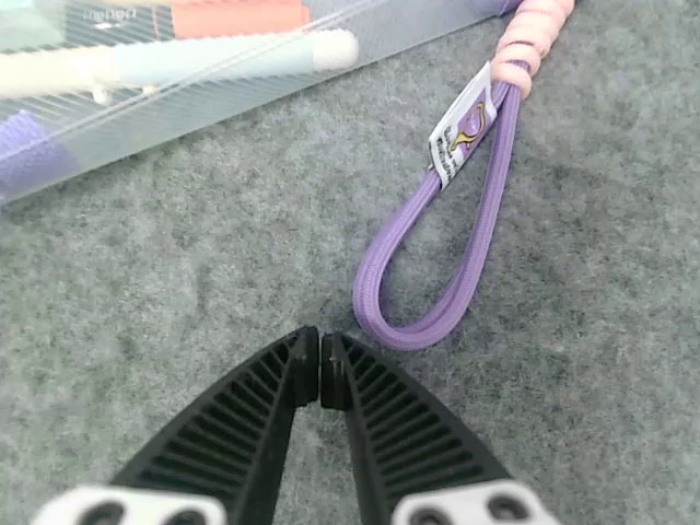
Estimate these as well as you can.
> What depth does the camera see the spot at (322, 243) at, in centimeters? Number only.
15.1
> The spot at (236, 400): less than 4.1cm from camera?
no
> In this picture, how far from the camera is the spot at (287, 124), in centimeters? Number only.
15.9
> Give me the direct distance from the spot at (287, 124) to the spot at (398, 106). Measure in centimeters. Number only.
3.7
> What's the distance to the spot at (60, 108) from the camera position, in centimeters? Number only.
15.2
> Need depth of the spot at (614, 433) from the camera. Measure in centimeters. Number only.
14.6
